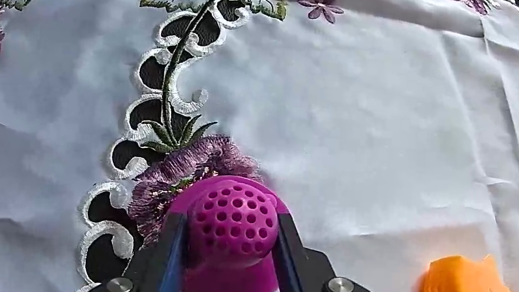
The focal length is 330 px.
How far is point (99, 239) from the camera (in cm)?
13.3
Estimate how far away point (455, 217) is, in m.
0.139
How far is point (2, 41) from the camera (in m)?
0.186
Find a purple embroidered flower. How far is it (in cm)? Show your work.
Position in the image: (182, 167)
Endpoints: (127, 214), (242, 153)
Size in pixels = sqrt((242 - 127)^2 + (214 - 153)^2) = 130 px
Real size ≈ 6.0 cm
Distance from the camera = focal length * real size / size in pixels = 330 * 6.0 / 130 = 15.2 cm
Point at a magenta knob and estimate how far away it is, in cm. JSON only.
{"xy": [231, 227], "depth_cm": 10.0}
